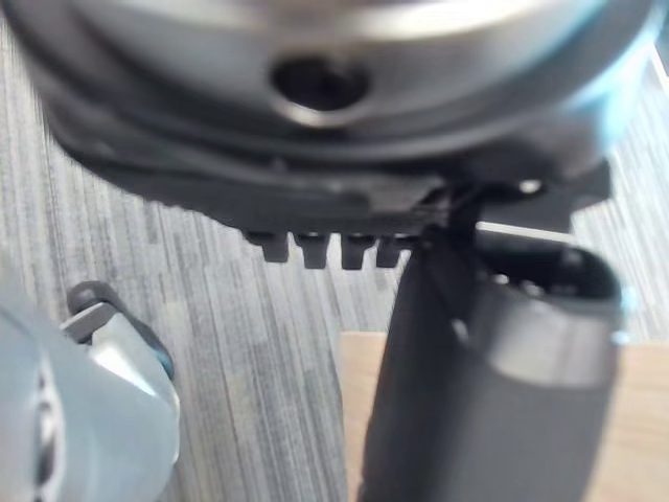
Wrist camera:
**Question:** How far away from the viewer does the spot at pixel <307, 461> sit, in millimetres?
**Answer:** Approximately 545 mm.

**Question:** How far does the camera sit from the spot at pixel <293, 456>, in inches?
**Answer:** Depth: 21.1 in.

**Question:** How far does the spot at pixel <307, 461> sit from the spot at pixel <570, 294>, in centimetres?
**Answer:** About 60.1 cm, straight-line.

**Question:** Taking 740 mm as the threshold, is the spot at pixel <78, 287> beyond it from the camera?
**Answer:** no

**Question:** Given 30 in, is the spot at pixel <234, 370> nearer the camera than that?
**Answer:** yes

